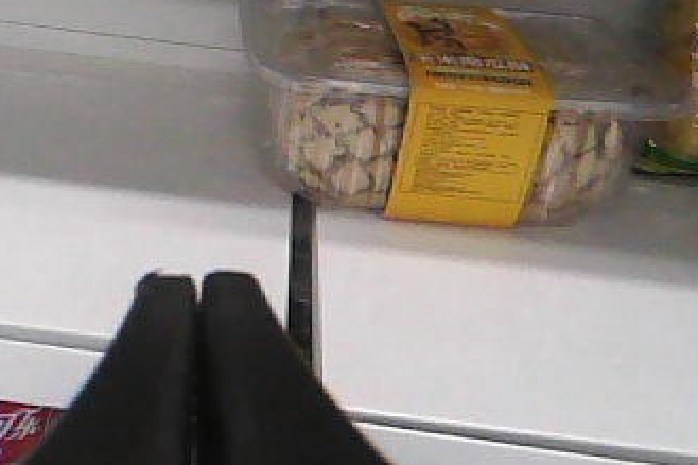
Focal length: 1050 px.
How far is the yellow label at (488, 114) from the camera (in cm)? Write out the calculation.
True size: about 7.1 cm
Endpoints: (408, 114), (548, 114)
Size in pixels = 548 - 408 = 140 px
Distance = focal length * true size / size in pixels = 1050 * 7.1 / 140 = 53.2 cm
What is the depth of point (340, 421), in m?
0.085
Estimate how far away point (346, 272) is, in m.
0.533
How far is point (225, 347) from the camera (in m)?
0.097
